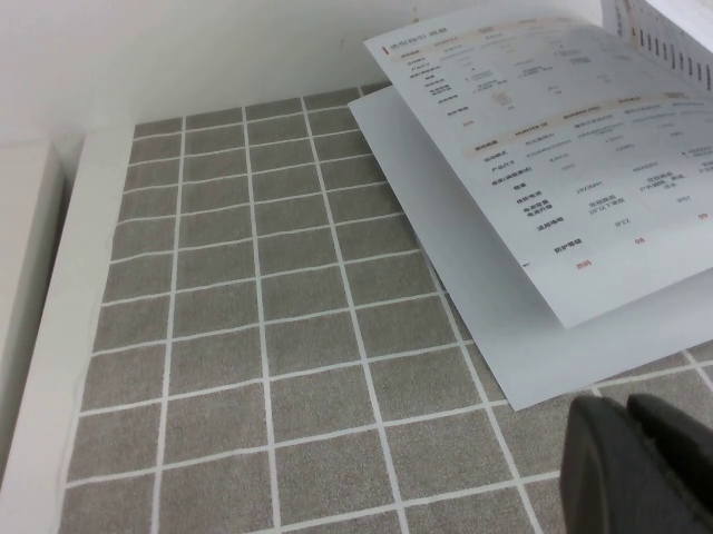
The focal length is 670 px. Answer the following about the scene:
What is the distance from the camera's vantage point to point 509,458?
29.5cm

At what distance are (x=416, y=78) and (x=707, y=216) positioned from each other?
0.693 ft

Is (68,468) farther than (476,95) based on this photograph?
No

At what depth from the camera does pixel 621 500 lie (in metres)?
0.078

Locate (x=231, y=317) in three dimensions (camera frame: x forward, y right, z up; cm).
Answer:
(39.0, -7.0, -2.5)

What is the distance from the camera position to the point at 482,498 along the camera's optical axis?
281 millimetres

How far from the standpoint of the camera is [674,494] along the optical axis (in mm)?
79

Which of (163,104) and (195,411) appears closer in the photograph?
(195,411)

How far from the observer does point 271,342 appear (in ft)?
1.214

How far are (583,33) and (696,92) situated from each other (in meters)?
0.103

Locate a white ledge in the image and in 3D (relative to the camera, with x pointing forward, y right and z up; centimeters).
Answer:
(56, 335), at (40.0, -17.4, -3.6)

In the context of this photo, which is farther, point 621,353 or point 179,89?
point 179,89

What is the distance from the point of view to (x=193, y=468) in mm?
312

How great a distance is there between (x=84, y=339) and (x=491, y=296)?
235mm

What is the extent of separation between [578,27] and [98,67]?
38.2 cm

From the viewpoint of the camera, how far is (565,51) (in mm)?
459

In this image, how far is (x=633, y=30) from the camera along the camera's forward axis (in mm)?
456

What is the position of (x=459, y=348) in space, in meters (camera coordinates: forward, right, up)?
(0.348, 0.056, -0.038)
